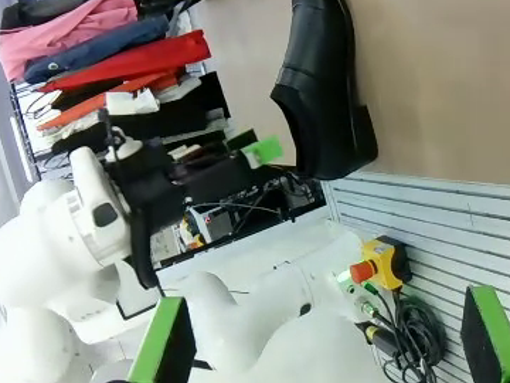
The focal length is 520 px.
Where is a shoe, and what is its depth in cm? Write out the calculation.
Location: (313, 92)
Edges: (280, 72), (355, 56)
Apparent size = √((355 − 280)² + (72 − 56)²) = 77 px
True size ≈ 8.9 cm
Depth = focal length × true size / apparent size = 520 × 8.9 / 77 = 60.1 cm
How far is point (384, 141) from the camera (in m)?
0.608
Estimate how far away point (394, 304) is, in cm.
100.9
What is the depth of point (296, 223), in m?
1.416
